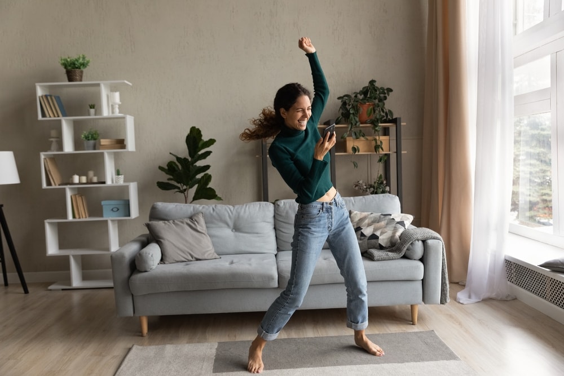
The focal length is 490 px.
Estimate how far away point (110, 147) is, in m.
4.32
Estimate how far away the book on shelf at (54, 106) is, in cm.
428.1
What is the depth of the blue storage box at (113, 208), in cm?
436.7
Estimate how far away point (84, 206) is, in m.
4.38
